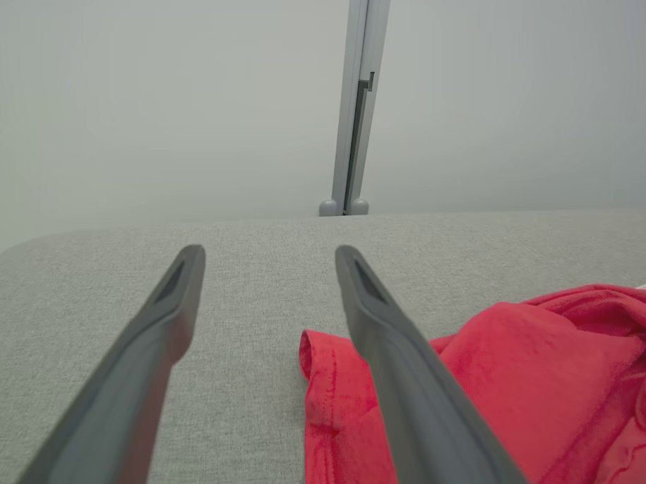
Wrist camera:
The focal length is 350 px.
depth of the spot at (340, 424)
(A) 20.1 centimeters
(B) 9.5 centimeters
(A) 20.1 centimeters
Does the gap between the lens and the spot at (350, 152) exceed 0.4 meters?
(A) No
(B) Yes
(B) Yes
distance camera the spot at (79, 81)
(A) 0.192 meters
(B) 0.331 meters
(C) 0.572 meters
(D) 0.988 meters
(C) 0.572 meters
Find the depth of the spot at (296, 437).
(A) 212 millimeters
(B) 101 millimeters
(A) 212 millimeters
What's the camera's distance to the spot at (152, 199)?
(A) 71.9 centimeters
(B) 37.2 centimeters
(A) 71.9 centimeters
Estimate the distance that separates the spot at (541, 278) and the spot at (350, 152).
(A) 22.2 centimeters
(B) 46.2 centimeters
(B) 46.2 centimeters
